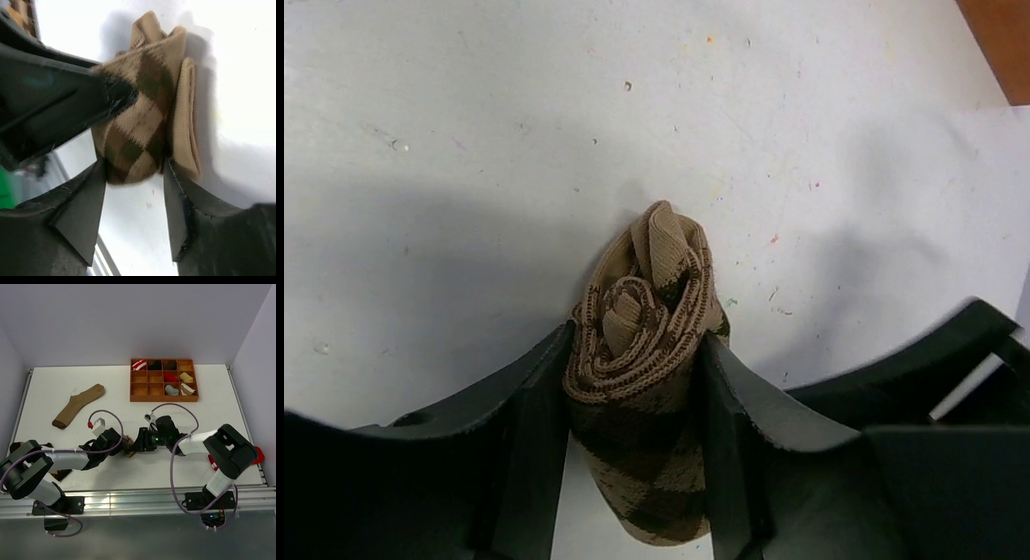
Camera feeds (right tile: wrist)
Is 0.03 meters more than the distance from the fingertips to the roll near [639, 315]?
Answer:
Yes
